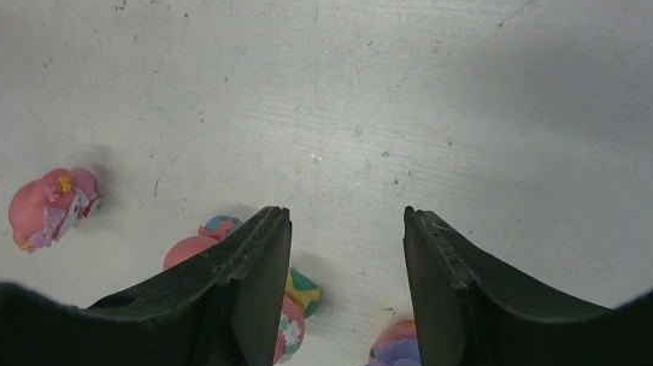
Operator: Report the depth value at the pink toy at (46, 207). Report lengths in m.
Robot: Roughly 0.300 m.
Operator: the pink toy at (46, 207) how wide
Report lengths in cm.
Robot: Probably around 4.1 cm.
